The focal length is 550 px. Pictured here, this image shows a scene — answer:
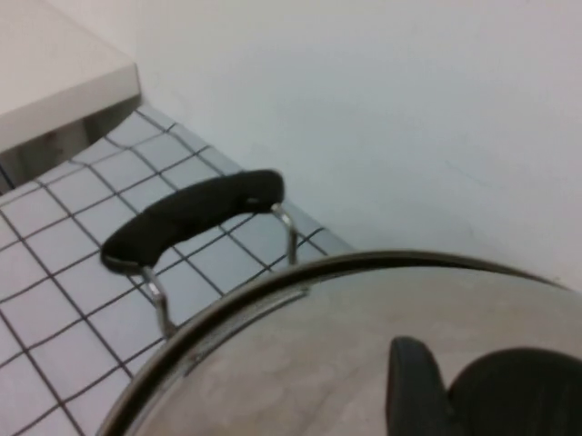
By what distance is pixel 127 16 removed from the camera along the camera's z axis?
51.2 centimetres

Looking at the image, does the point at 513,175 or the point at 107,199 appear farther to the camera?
the point at 107,199

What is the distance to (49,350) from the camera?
1.177 ft

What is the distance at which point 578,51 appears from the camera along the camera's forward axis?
235 mm

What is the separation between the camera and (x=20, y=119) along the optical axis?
51.3 cm

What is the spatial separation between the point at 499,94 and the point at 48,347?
1.019 ft

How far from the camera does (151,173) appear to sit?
48.9 centimetres

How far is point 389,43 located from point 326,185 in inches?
5.16

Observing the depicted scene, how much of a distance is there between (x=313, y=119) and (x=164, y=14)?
0.591 ft

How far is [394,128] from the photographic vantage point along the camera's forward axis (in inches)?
13.23

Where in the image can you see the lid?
[299,363]

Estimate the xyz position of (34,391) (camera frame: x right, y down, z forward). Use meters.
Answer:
(-0.152, 0.102, 0.337)

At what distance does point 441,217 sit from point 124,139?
0.323 meters

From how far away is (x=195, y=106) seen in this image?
1.655 ft

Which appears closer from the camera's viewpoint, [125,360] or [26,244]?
[125,360]

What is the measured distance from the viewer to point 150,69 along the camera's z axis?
536mm

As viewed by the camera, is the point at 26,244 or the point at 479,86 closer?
the point at 479,86

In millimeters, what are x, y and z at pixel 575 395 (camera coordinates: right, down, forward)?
(60, 35, 113)
